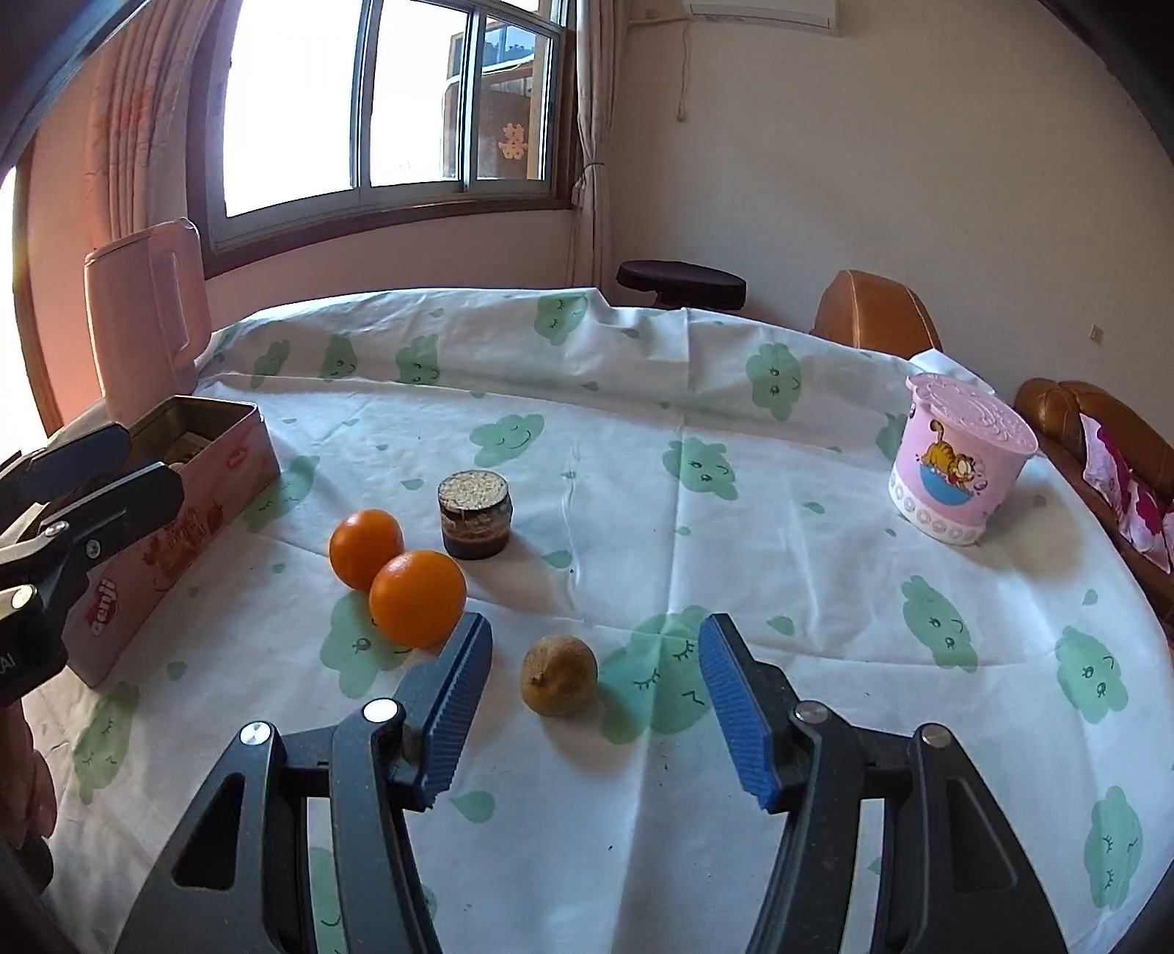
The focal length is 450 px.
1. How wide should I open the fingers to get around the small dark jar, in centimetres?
Somewhere near 3.2 cm.
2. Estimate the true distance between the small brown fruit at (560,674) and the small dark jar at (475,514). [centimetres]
They're about 8.1 cm apart.
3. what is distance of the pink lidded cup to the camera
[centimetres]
The depth is 19.9 cm.
